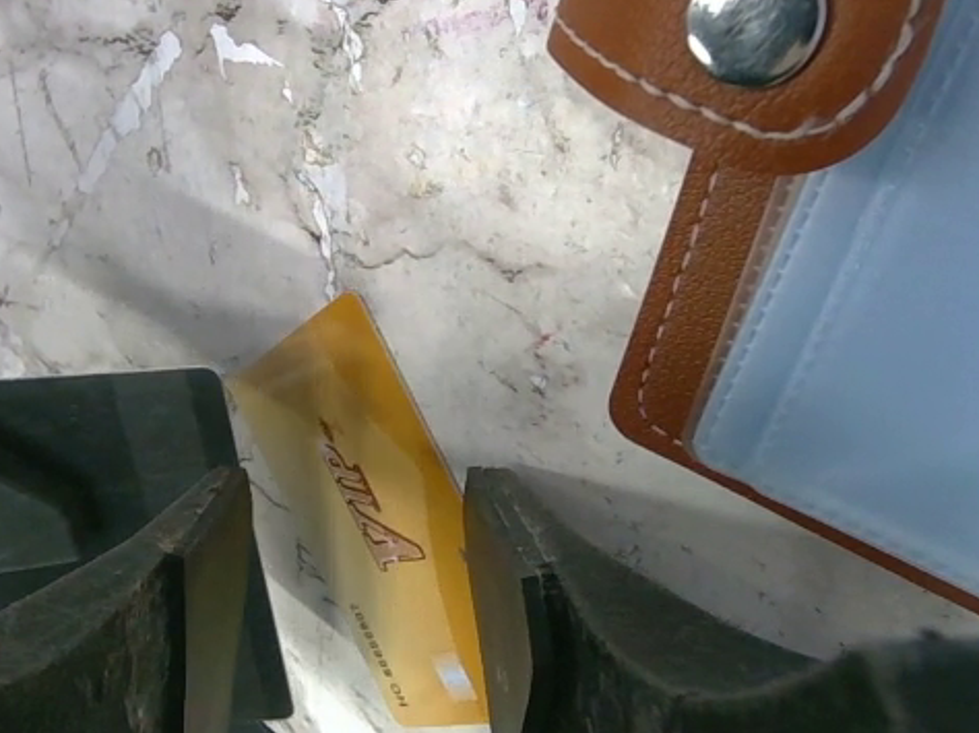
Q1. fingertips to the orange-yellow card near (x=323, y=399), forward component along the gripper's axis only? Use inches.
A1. 1.2 in.

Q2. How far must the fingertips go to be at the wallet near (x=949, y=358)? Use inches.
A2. 3.6 in.

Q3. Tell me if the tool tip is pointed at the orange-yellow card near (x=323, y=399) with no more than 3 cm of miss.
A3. Yes.

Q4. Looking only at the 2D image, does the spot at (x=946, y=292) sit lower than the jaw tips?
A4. No.

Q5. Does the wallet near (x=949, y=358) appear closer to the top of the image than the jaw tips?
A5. Yes.

